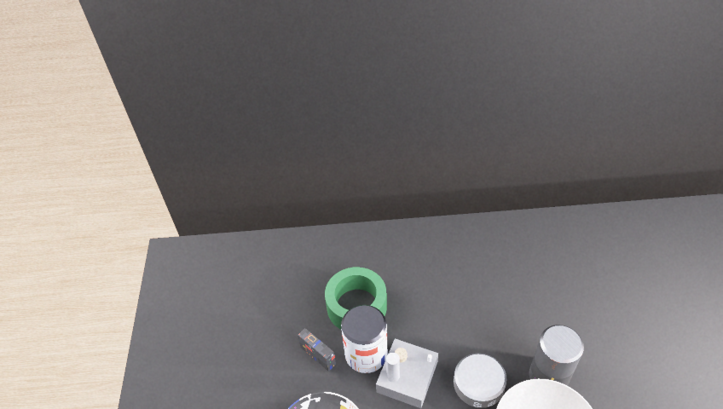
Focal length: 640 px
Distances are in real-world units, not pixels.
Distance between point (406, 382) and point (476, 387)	11.4 centimeters
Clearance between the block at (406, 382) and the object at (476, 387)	3.5 centimeters
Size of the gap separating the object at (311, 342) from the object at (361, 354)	1.9 centimeters
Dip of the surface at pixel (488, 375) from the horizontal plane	0°
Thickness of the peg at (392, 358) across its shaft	2.1 centimeters
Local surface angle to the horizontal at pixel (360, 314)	0°
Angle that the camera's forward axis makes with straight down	40°
